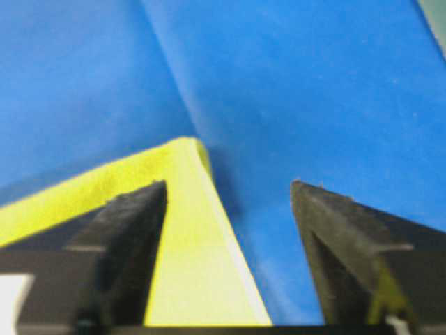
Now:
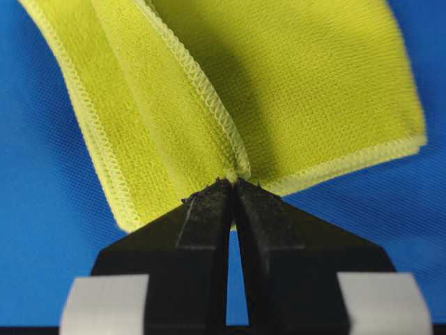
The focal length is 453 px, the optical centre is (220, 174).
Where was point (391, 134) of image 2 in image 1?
out of view
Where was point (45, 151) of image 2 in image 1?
out of view
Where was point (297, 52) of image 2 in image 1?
out of view
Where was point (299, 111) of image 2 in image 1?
out of view
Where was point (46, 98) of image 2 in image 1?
out of view
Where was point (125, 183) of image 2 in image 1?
out of view
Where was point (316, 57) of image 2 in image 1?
out of view
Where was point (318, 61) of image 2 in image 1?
out of view
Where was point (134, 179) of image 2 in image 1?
out of view
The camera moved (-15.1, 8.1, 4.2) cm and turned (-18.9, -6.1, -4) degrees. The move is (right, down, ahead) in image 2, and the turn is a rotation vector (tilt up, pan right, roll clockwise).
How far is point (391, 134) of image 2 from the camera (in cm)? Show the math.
Same point in image 1: out of view, so can't triangulate
Depth by eye ≈ 19.1 cm
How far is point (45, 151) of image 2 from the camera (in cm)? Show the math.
Same point in image 1: out of view, so can't triangulate
Depth by eye ≈ 22.7 cm
